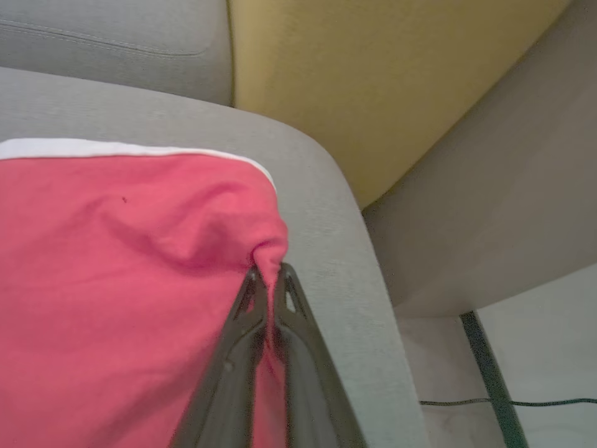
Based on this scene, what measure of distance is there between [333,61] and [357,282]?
9.48 inches

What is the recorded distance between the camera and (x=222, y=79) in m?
0.42

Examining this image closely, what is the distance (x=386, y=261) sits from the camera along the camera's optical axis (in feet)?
2.03

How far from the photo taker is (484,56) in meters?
0.37

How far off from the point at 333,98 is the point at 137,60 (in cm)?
23.4

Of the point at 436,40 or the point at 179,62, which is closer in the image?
the point at 436,40

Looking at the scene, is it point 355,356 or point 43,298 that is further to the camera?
point 355,356

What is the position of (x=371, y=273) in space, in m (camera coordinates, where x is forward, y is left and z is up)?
(0.267, -0.062, -0.043)

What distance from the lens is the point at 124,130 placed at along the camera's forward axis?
24.0 centimetres

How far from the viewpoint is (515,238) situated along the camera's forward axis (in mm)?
417

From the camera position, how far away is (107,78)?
337mm

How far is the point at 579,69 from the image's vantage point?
36.7 centimetres

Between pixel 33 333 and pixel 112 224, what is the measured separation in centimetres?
6.0

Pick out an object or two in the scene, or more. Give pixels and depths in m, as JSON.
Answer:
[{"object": "grey sofa cushion", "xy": [55, 99], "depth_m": 0.234}]

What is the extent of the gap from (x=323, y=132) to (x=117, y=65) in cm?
25.7

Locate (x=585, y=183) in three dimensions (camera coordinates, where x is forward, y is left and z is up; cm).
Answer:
(35.7, -31.1, 4.4)

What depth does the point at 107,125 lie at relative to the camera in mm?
236

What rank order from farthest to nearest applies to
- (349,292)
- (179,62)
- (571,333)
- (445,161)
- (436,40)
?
(571,333) > (445,161) > (179,62) > (436,40) > (349,292)
